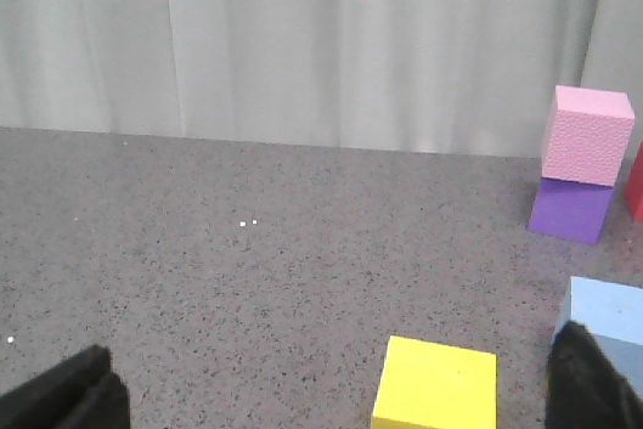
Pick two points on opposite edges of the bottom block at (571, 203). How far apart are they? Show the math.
Actual size: about 5.4 cm
Edge pixels: (564, 237), (576, 182)
Size in pixels = sqrt((576 - 564)^2 + (237 - 182)^2) = 56 px
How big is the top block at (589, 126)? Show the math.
Actual size: about 7.9 cm
Edge pixels: (582, 181), (594, 90)
Size in pixels = sqrt((594 - 582)^2 + (181 - 90)^2) = 92 px
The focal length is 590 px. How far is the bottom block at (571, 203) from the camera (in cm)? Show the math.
Depth = focal length * actual size / size in pixels = 590 * 5.4 / 56 = 56.9 cm
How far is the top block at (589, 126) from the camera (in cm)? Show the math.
Depth = focal length * actual size / size in pixels = 590 * 7.9 / 92 = 50.7 cm
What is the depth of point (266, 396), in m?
0.380
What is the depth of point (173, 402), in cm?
37.3
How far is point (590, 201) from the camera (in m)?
0.523
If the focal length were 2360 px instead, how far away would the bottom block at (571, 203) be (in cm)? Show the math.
Depth = focal length * actual size / size in pixels = 2360 * 5.4 / 56 = 227.6 cm
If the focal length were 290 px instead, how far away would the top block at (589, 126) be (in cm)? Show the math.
Depth = focal length * actual size / size in pixels = 290 * 7.9 / 92 = 24.9 cm
